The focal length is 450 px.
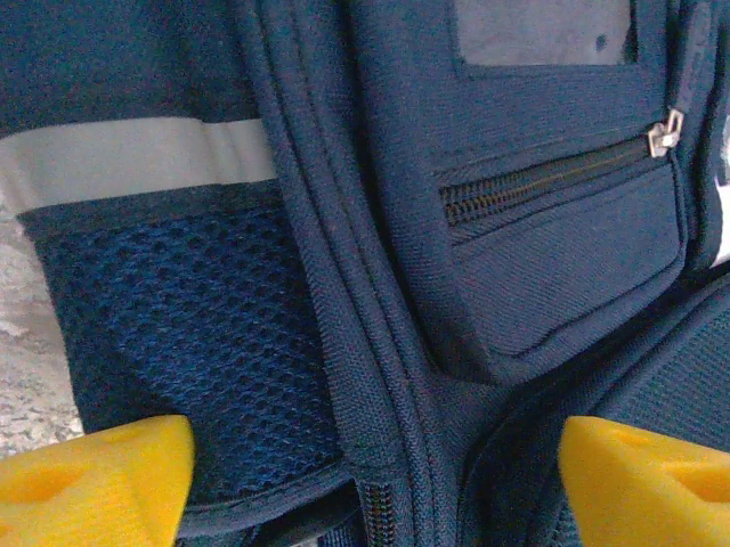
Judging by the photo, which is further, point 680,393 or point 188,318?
point 680,393

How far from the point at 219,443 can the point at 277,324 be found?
0.027m

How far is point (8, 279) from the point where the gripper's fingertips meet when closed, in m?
0.092

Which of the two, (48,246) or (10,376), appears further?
(10,376)

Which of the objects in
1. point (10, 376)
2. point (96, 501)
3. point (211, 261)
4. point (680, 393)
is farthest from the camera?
point (680, 393)

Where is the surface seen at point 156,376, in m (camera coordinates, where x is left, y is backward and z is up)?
(0.040, -0.083, -0.019)

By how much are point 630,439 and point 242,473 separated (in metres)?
0.074

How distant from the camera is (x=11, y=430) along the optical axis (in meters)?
0.105

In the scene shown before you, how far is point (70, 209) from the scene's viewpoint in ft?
0.245

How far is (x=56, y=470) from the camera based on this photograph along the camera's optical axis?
70mm

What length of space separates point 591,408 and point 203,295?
10.8cm

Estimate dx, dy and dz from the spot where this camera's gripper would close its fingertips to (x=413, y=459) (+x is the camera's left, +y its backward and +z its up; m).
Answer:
(-0.008, 0.001, -0.003)

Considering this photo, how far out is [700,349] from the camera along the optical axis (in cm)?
14.0

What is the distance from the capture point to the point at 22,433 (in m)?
0.106

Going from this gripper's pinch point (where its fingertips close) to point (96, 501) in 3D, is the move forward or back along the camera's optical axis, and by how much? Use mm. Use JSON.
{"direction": "back", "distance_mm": 30}

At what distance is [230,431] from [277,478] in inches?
0.56

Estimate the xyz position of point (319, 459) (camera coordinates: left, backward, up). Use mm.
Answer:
(11, -95, -40)

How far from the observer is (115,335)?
0.263 feet

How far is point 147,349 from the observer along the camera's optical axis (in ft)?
0.266

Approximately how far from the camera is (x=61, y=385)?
11.0cm

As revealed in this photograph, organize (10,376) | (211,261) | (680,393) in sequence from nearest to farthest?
(211,261) < (10,376) < (680,393)

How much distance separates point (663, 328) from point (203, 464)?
0.449 feet

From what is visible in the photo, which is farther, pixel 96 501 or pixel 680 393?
pixel 680 393

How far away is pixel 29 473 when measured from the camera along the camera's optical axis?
0.069 meters

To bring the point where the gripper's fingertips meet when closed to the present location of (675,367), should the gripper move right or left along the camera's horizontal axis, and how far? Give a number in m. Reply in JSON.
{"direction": "right", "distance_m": 0.095}

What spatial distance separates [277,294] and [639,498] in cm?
7.0

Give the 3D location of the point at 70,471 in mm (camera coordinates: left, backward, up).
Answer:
(47, -70, -31)
